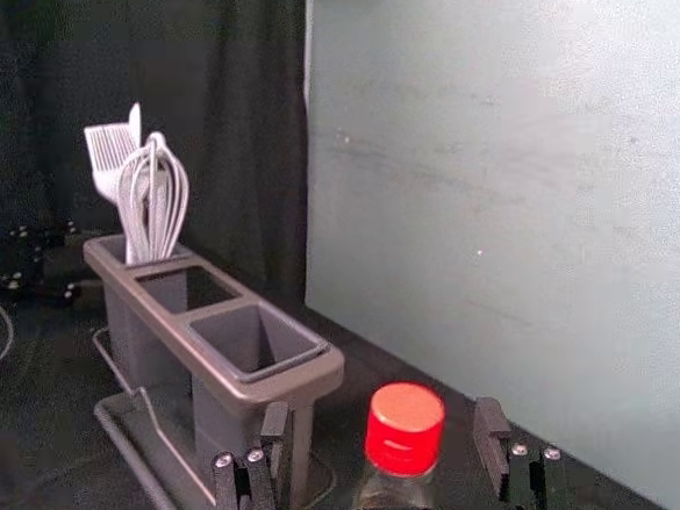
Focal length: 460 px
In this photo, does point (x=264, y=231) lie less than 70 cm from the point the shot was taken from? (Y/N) N
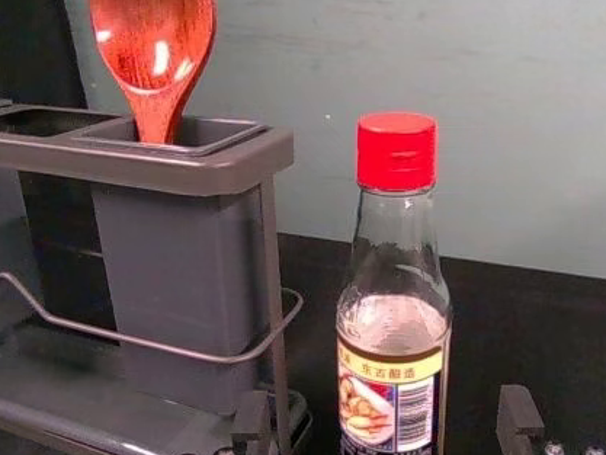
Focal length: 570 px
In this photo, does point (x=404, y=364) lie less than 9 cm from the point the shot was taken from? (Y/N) N
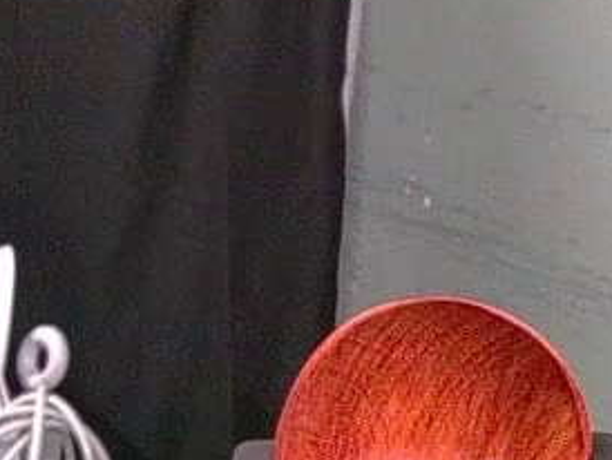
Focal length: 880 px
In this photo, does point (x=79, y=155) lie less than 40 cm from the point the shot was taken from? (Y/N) N
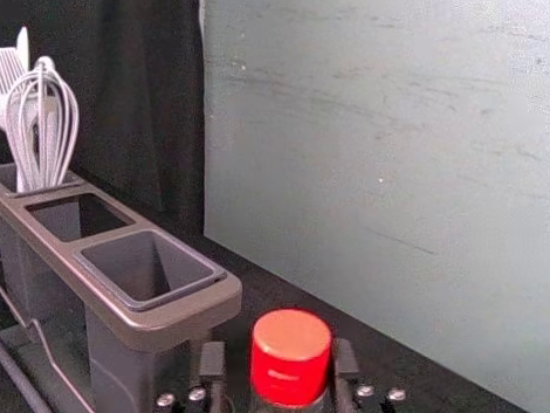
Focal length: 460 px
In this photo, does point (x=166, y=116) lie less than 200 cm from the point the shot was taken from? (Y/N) Y
